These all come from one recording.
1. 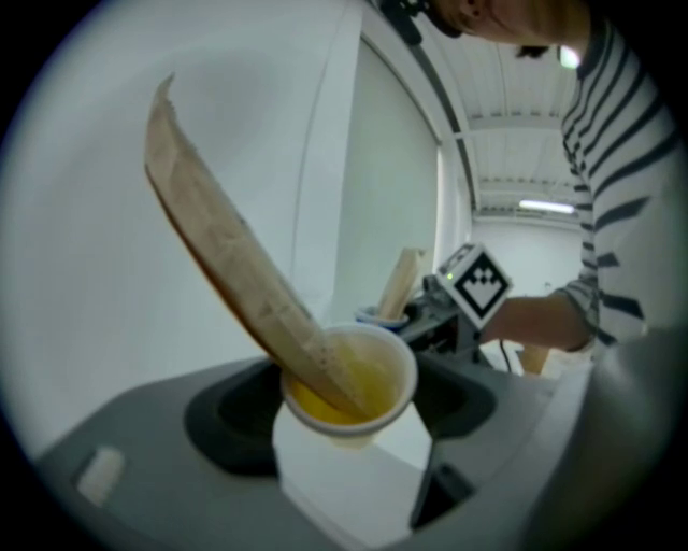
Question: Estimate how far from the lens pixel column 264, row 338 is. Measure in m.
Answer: 0.061 m

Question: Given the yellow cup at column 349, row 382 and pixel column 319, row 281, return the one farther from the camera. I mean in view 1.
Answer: pixel column 319, row 281

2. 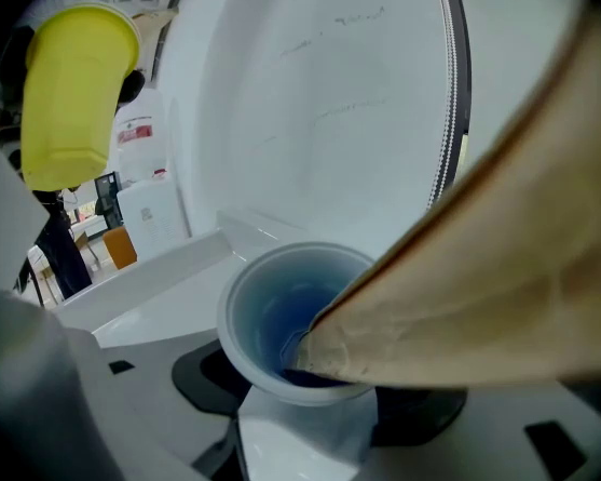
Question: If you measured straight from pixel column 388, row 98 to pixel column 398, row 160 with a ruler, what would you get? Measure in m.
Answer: 0.093 m

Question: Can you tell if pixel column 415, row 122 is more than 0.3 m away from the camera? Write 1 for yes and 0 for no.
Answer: 0

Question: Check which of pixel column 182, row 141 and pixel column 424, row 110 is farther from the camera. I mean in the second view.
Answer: pixel column 182, row 141

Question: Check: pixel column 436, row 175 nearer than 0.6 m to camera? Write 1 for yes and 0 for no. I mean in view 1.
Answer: 0

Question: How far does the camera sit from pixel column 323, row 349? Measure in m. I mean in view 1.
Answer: 0.070 m

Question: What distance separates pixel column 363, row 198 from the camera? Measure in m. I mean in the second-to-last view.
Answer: 0.593 m

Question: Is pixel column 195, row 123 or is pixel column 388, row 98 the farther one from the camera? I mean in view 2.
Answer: pixel column 195, row 123

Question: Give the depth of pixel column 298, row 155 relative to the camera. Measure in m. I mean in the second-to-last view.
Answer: 0.228 m

